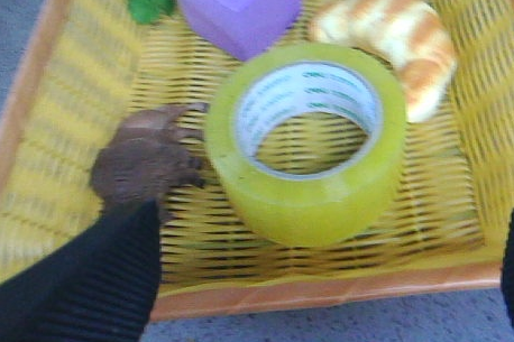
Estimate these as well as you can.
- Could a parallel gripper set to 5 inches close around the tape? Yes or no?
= Yes.
